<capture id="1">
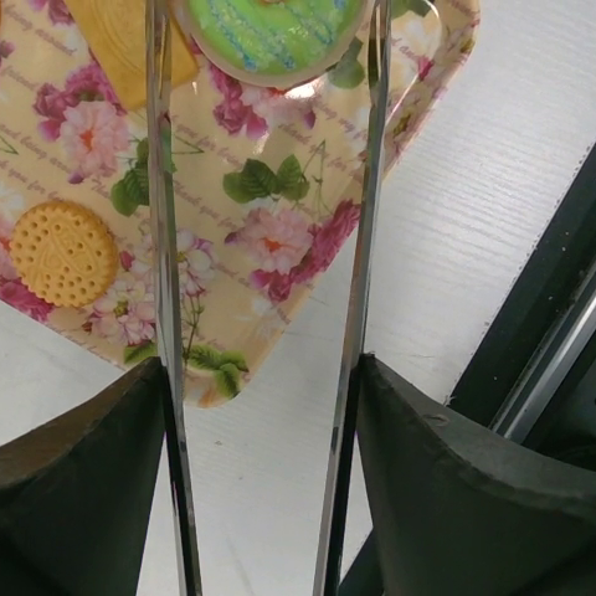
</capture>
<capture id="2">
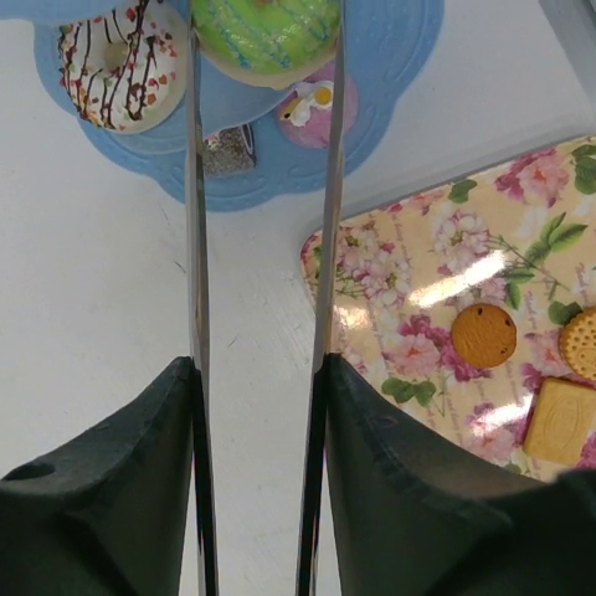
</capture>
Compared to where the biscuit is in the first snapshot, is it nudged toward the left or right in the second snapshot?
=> Right
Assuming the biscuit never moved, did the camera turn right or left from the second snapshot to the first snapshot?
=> Right
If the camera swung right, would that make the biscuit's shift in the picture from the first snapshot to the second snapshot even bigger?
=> No
